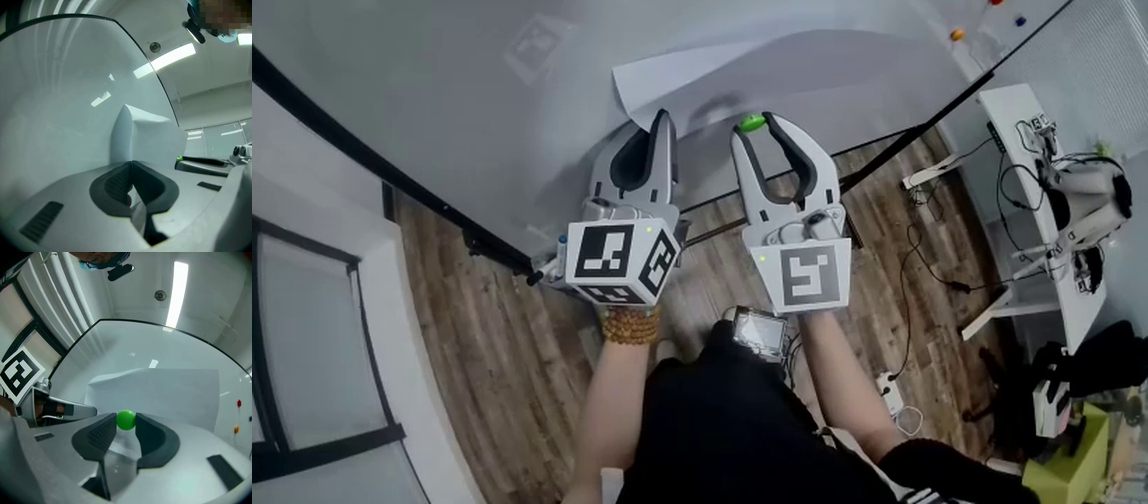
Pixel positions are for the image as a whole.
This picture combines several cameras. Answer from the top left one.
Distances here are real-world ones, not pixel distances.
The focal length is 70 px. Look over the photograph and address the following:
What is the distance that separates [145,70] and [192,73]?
6.212 feet

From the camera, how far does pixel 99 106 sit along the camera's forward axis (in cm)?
8.6

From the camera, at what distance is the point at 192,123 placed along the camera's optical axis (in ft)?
4.857

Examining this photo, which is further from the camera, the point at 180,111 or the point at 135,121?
the point at 180,111

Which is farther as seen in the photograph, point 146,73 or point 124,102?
point 146,73

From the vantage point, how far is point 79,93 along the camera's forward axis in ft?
0.227

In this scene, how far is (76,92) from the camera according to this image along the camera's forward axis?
6.7cm

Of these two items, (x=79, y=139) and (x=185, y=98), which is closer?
(x=79, y=139)

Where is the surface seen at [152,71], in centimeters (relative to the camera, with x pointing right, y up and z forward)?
(12.0, 25.0, 28.1)

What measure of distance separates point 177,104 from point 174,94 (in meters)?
0.334

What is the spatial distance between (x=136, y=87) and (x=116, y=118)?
9.2 centimetres

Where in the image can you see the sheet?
(131, 130)

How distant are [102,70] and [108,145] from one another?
0.111 m

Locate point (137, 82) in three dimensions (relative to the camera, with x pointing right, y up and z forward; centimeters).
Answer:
(2.7, 10.3, 16.0)

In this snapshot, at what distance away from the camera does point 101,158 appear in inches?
3.09

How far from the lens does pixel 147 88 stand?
0.643ft

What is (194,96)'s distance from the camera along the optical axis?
1.565m

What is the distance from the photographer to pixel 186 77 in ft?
4.020
